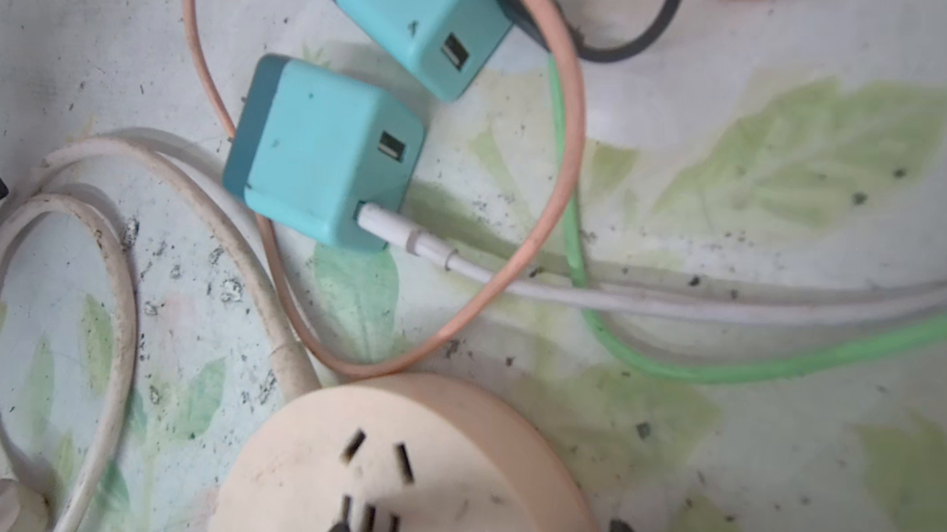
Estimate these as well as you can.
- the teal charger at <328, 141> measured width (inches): 2.0
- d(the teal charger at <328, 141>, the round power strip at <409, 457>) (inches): 3.0
